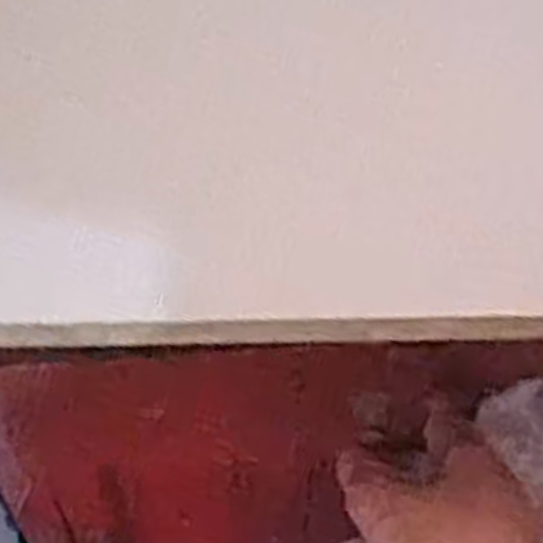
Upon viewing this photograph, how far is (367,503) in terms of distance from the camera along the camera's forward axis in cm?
45.5

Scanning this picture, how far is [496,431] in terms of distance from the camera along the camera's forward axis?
487 mm

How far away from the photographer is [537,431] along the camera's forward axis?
48.6 cm

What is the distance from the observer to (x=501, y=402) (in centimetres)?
49.6

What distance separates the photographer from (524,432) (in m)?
0.487

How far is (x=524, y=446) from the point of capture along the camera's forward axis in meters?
0.482

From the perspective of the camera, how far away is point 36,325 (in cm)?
37.2

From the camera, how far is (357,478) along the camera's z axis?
471mm
